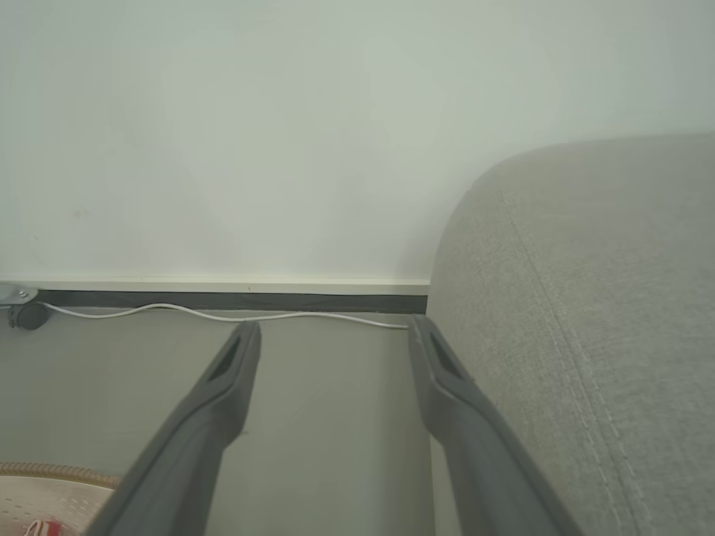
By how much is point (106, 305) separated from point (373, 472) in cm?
64.5

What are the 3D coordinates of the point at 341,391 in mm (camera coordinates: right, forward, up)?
(-25, 551, -191)

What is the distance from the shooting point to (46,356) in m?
0.631

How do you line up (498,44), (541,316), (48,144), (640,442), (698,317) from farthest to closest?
(48,144)
(498,44)
(541,316)
(698,317)
(640,442)

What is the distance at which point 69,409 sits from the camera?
538mm

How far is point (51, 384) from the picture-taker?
0.579m

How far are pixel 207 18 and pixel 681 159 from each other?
0.469 metres

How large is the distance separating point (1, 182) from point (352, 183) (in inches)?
23.19

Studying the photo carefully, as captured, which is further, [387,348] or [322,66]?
[387,348]

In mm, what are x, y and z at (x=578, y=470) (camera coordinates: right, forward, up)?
(81, 133, -75)

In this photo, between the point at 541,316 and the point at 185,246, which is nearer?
the point at 541,316

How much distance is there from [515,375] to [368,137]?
0.389m

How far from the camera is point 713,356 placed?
136 mm

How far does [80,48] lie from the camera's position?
0.443m

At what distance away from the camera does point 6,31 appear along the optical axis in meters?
0.431

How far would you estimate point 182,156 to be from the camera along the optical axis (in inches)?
20.71

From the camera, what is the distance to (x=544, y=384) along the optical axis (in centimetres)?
16.5

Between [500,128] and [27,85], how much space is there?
0.629 m

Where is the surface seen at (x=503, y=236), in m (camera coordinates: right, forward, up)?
(0.097, 0.257, 0.021)

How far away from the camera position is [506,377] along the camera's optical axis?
0.616 ft

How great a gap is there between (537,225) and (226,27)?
406 mm

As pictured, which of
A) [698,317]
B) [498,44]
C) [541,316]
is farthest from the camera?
[498,44]

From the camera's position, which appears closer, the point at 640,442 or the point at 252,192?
the point at 640,442
